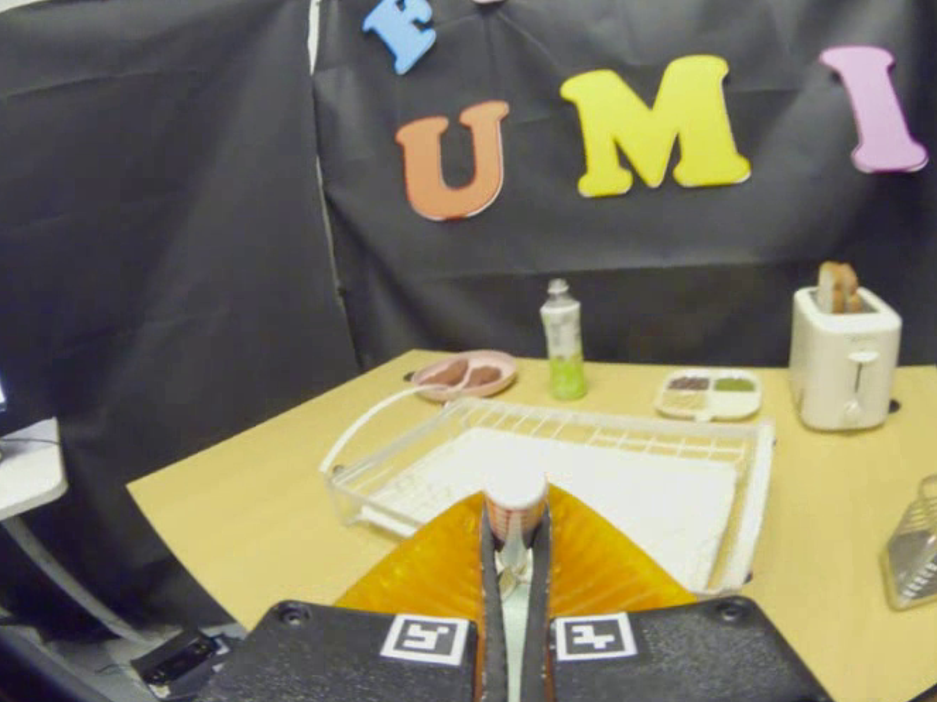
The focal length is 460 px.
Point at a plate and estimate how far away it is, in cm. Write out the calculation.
Location: (465, 372)
Endpoints: (410, 381), (517, 370)
Apparent size = √((517 − 410)² + (381 − 370)²) = 108 px
Physical size ≈ 20.4 cm
Distance = focal length × physical size / apparent size = 460 × 20.4 / 108 = 86.9 cm
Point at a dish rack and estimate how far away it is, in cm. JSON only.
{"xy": [560, 459], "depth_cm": 51.3}
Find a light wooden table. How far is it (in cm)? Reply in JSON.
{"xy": [236, 514], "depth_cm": 40.4}
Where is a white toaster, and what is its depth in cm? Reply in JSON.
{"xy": [844, 356], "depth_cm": 44.3}
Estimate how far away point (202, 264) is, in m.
0.858
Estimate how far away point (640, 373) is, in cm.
81.1
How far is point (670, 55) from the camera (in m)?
0.748
